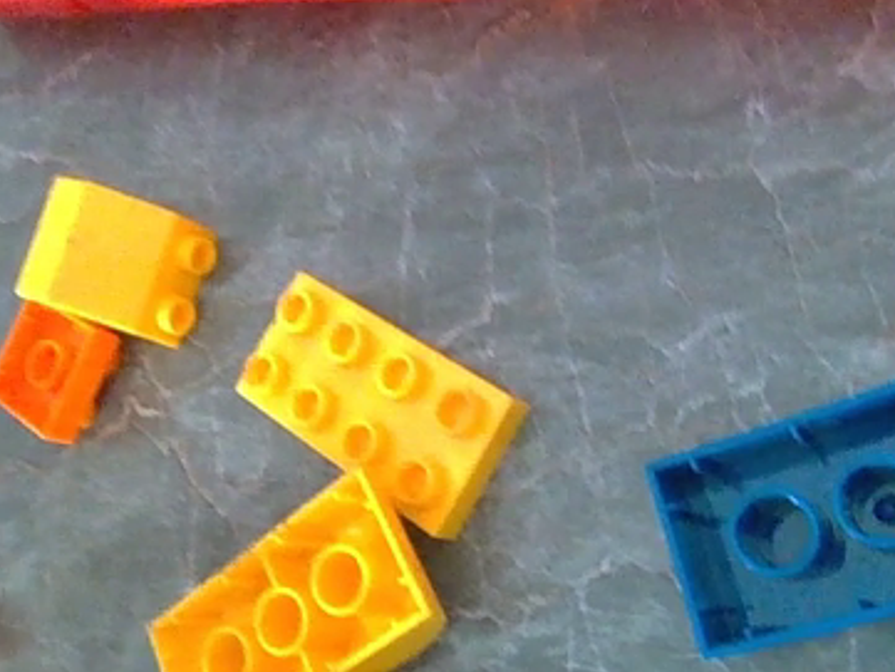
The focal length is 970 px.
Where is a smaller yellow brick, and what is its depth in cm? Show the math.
Pixel: (117, 261)
Edge pixels: (35, 232), (198, 290)
Apparent span = sqrt((198 - 35)^2 + (290 - 232)^2) = 173 px
True span: about 4.2 cm
Distance = focal length * true span / apparent span = 970 * 4.2 / 173 = 23.5 cm
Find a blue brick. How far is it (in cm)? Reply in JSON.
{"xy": [868, 509], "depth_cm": 15.2}
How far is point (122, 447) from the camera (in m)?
0.254
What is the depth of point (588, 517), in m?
0.185
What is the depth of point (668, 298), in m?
0.186
